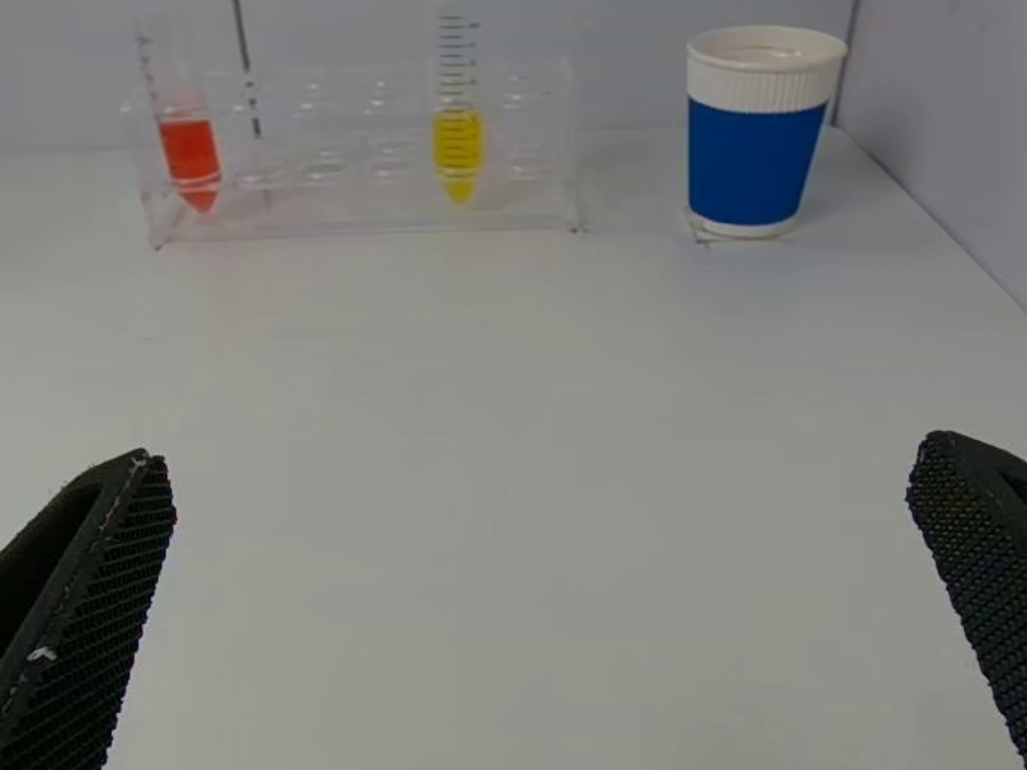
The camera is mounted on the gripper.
How much jaw opening does the blue-and-white paper cup at (763, 68) require?
Options: 6.3 centimeters | 3.2 centimeters
6.3 centimeters
the depth at the blue-and-white paper cup at (763, 68)?
Options: 45.6 centimeters | 83.7 centimeters | 24.9 centimeters | 13.6 centimeters
45.6 centimeters
How much length does the blue-and-white paper cup at (763, 68) have?
Options: 3.2 centimeters | 10.7 centimeters | 7.2 centimeters | 4.8 centimeters
10.7 centimeters
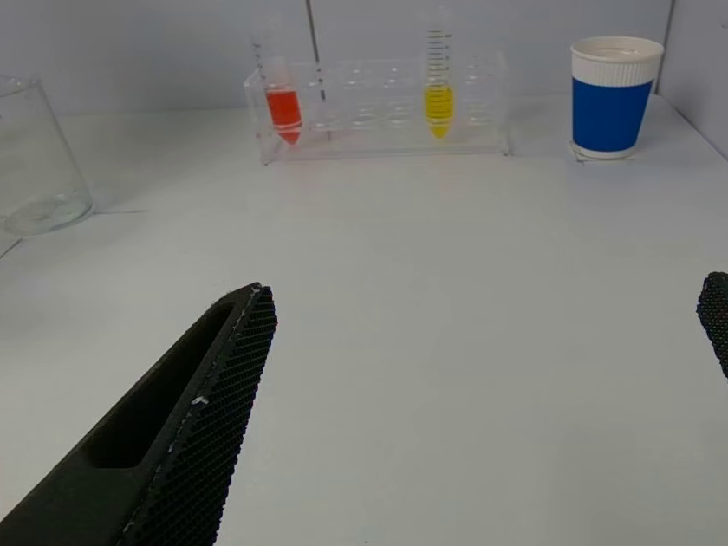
the depth at the blue-and-white paper cup at (614, 61)?
Options: 45.4 centimeters | 91.8 centimeters | 185.7 centimeters
45.4 centimeters
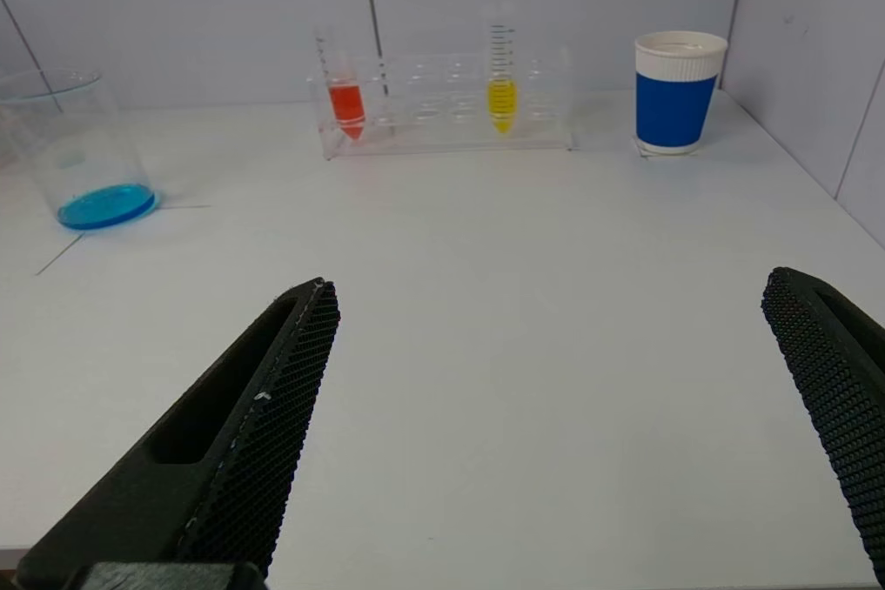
the depth at the blue-and-white paper cup at (679, 56)?
Options: 65.2 centimeters | 93.6 centimeters | 45.4 centimeters | 31.6 centimeters
45.4 centimeters
